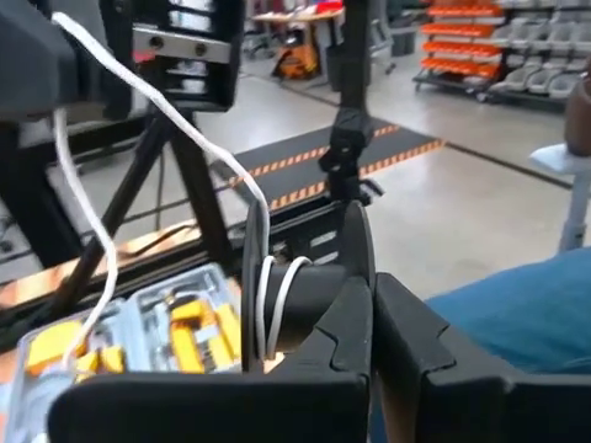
The straight-line distance between the small black reel at column 296, row 307 and pixel column 541, row 190 is 8ft.
Weighing the small black reel at column 296, row 307 against pixel column 337, row 138 for camera distance, the nearer is the small black reel at column 296, row 307.
The distance between the lens and pixel column 253, row 108 is 14ft.
Seen from the camera, pixel column 456, row 225 lies at a depth of 6ft.
Between pixel column 514, row 101 and pixel column 435, row 346, the object deeper in the scene is pixel column 514, row 101.
A straight line from pixel column 456, row 225 to pixel column 514, row 101 would be 7ft long.
Of pixel column 541, row 190 and pixel column 293, row 319, the more remote from the camera is pixel column 541, row 190.
